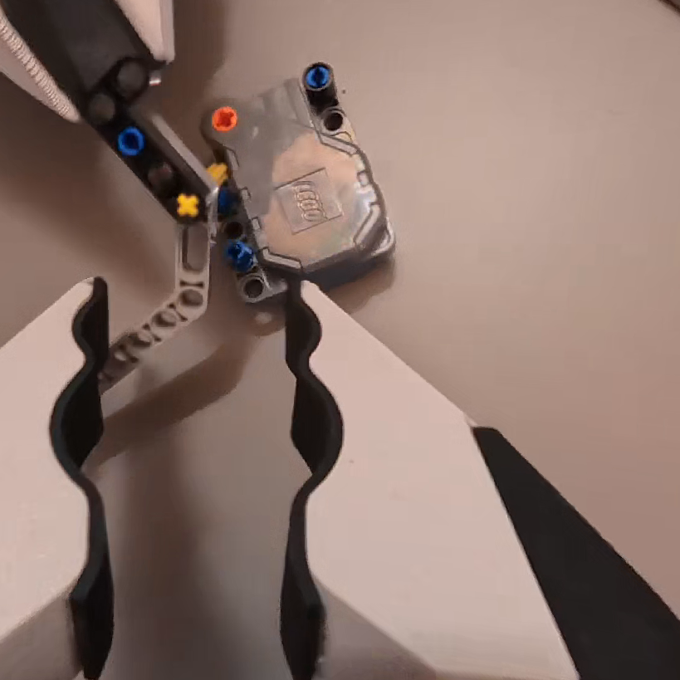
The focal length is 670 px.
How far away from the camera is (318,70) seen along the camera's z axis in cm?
16.1

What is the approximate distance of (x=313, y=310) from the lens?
0.120 m

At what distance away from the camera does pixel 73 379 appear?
0.094 metres

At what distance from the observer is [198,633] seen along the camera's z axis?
0.555 ft

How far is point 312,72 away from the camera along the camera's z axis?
16.1 centimetres

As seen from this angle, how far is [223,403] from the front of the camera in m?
0.177
